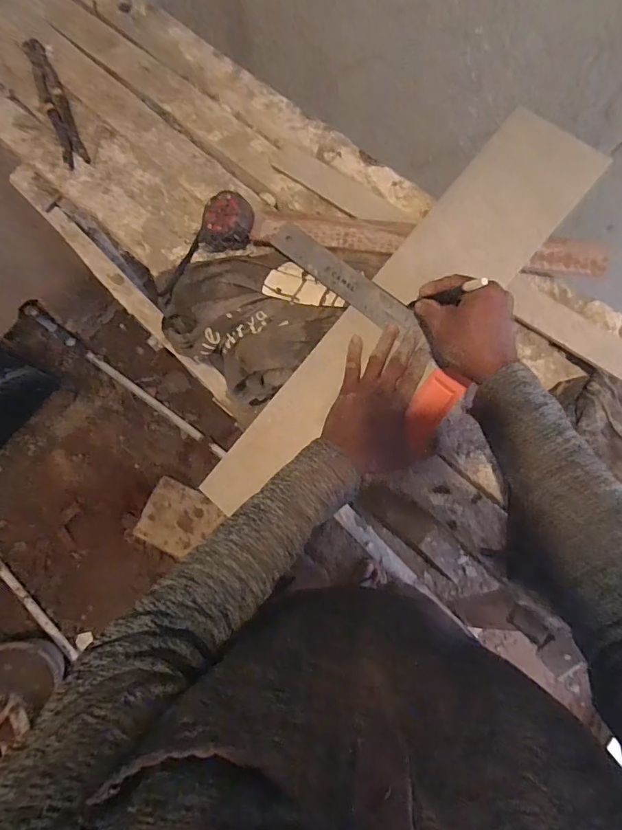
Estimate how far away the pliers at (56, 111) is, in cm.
67.6
